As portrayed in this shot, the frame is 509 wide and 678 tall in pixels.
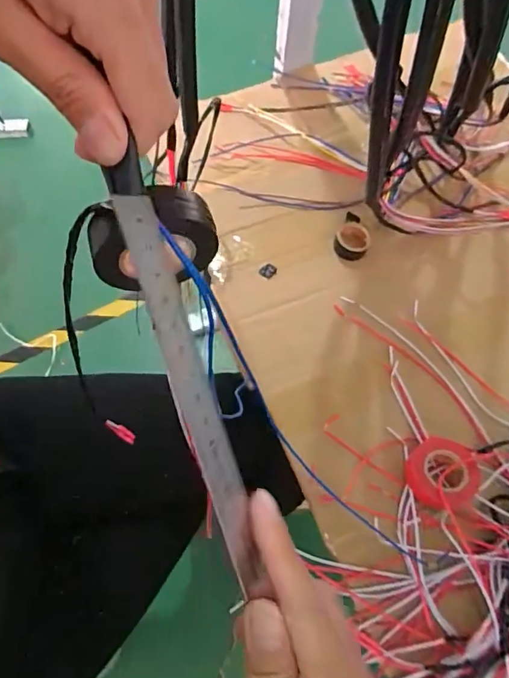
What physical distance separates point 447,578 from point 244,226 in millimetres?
388

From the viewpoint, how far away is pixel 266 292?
0.51 m

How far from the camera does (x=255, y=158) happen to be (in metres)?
0.59

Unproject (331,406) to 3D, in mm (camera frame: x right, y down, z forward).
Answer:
(71, 64, 460)

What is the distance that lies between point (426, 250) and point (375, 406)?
18.8cm

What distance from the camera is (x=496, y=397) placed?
47.9 centimetres

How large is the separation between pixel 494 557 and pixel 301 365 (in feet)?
0.74

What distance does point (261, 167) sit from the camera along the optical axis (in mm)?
577

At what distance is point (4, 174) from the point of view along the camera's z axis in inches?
52.76

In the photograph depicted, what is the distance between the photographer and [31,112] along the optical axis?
1.37m

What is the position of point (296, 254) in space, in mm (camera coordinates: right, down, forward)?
(44, -91, 527)

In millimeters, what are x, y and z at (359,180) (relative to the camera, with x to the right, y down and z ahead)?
(119, -182, 570)

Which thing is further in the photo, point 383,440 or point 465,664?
point 383,440

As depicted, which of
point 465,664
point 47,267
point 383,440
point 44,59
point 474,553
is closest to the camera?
point 44,59

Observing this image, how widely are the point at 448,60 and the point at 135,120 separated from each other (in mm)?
599

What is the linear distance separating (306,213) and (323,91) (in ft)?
0.67

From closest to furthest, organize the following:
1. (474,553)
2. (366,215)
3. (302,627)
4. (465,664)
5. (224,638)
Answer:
(302,627)
(465,664)
(474,553)
(366,215)
(224,638)

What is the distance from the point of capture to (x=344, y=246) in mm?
524

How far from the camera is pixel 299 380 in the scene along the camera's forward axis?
1.531ft

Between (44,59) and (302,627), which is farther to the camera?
(302,627)

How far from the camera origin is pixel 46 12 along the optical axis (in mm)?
153

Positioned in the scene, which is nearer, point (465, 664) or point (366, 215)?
point (465, 664)

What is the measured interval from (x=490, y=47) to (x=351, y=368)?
0.906 ft
